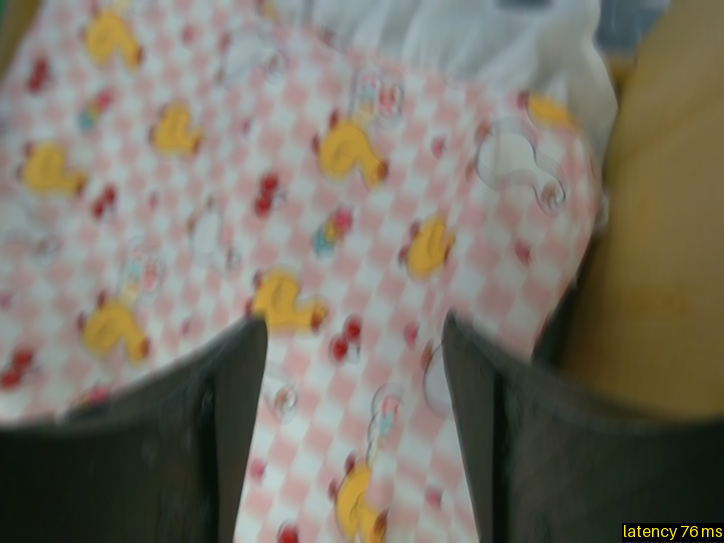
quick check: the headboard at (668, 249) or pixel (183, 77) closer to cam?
headboard at (668, 249)
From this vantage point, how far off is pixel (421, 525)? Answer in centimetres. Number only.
22.4
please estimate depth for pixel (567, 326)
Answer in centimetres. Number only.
30.4
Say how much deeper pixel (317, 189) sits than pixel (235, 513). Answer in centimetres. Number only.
17.0
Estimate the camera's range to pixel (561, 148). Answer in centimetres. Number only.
25.9
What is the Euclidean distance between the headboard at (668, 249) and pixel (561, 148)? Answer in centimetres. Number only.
9.3
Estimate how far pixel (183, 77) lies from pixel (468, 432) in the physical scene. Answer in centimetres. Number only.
31.4
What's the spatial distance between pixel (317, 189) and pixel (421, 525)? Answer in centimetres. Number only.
20.1
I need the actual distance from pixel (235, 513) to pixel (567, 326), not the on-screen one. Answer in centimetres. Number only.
26.0
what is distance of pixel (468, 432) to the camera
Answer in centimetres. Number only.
12.0
